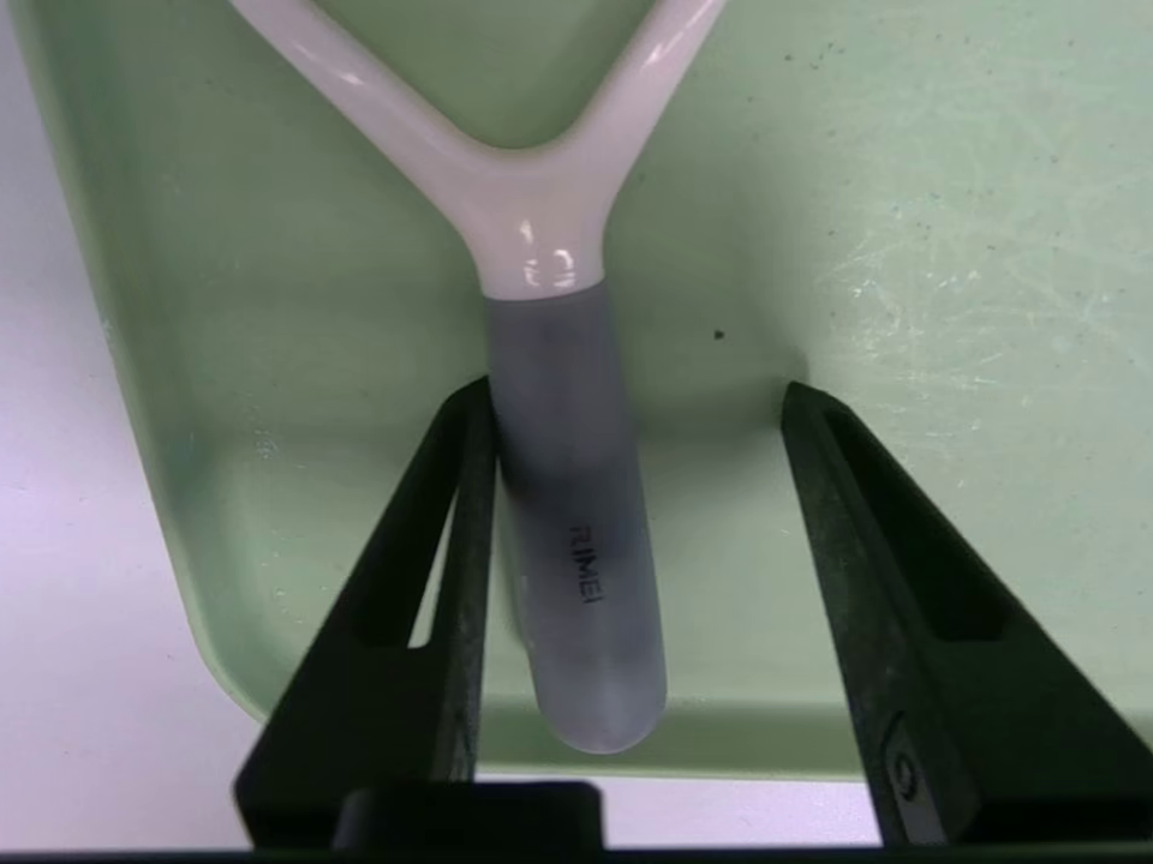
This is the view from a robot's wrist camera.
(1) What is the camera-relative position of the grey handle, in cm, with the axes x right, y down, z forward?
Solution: (-0.3, -1.0, 10.5)
